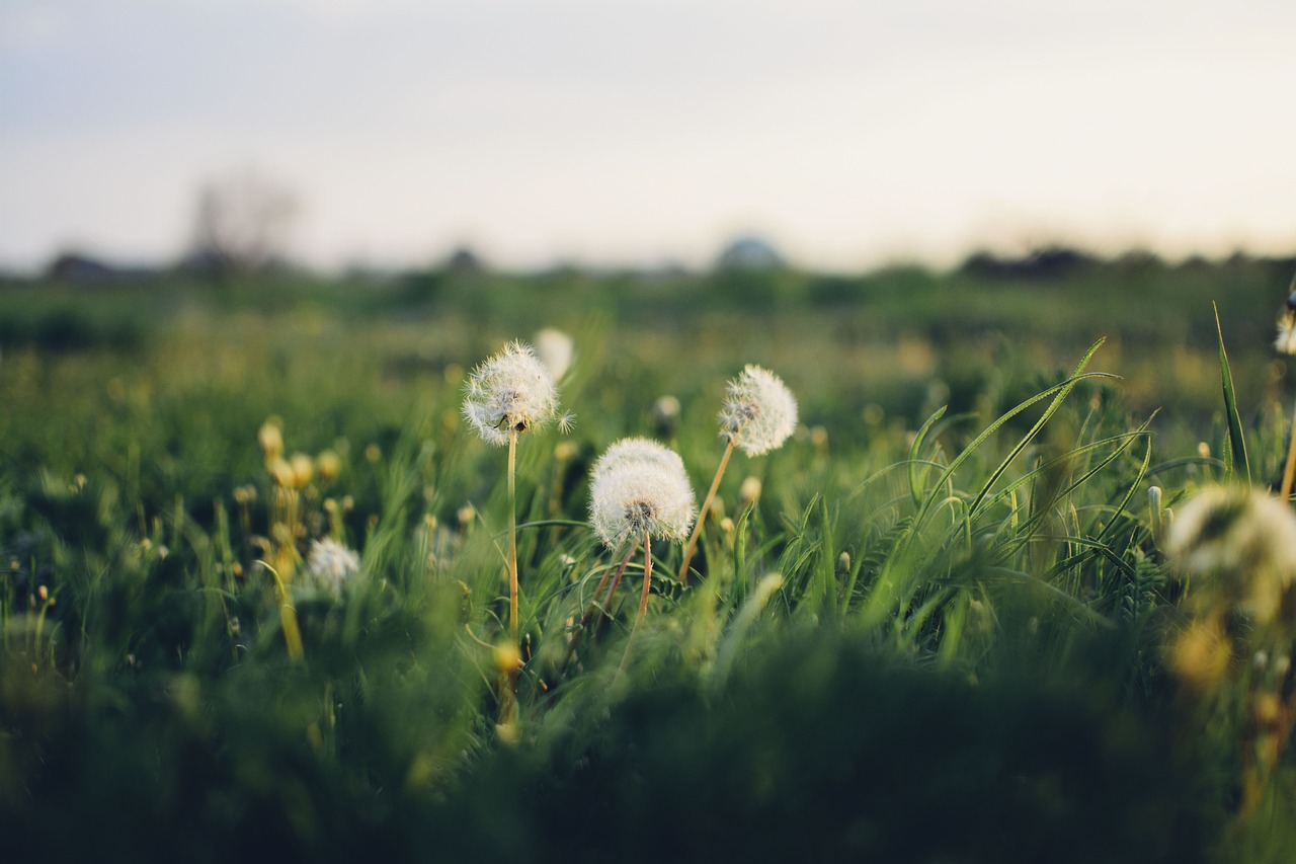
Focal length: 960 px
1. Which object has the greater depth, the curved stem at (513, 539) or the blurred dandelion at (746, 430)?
The blurred dandelion
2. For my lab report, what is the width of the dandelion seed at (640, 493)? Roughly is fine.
Roughly 0.05 meters
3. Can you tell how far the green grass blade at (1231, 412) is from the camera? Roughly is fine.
Roughly 0.39 meters
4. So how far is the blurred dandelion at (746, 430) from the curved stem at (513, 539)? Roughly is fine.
Roughly 0.12 meters
